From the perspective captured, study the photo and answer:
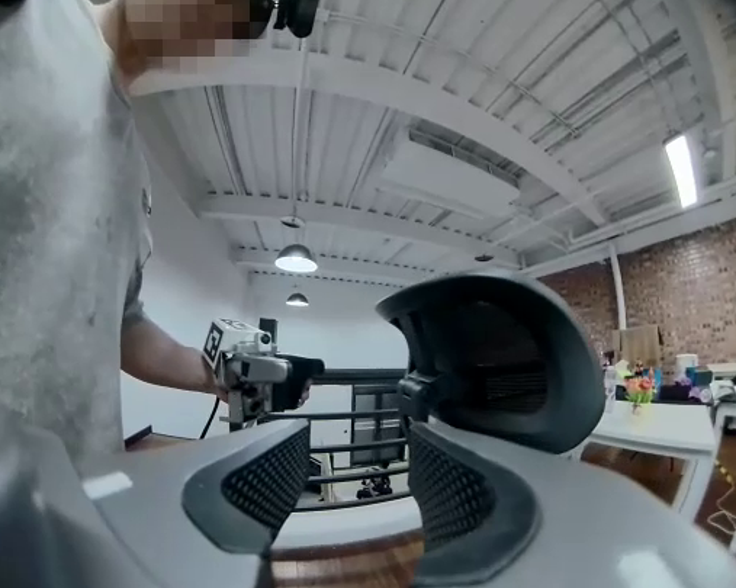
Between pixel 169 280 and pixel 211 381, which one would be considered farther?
pixel 169 280

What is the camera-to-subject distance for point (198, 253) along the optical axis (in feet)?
8.98

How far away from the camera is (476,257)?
10.908 feet

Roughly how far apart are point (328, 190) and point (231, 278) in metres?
3.04

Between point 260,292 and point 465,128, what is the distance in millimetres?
5743

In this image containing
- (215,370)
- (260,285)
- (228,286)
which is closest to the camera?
(215,370)

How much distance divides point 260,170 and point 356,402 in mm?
6617

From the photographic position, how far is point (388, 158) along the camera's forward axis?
6.253 feet

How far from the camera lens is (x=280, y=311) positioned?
5.76 metres

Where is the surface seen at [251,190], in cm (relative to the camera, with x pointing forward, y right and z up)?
(260.1, -151.4, 140.0)

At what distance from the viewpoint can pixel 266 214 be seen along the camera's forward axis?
8.929 feet

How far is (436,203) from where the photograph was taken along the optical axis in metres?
2.36

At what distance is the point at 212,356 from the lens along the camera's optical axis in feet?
0.93

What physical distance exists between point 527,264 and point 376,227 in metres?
3.31

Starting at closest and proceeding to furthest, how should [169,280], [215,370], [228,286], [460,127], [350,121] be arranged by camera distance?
1. [215,370]
2. [460,127]
3. [350,121]
4. [169,280]
5. [228,286]

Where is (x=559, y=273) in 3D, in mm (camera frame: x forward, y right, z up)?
(3297, 3449, 445)

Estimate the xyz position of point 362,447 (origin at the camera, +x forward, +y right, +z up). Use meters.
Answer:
(0.954, -0.023, -0.777)

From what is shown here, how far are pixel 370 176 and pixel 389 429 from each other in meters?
7.37

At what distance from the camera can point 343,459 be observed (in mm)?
5323

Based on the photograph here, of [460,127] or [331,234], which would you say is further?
[331,234]

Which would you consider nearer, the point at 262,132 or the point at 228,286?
the point at 262,132

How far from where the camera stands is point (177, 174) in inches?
71.18

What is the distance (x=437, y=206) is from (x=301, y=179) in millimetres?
1845
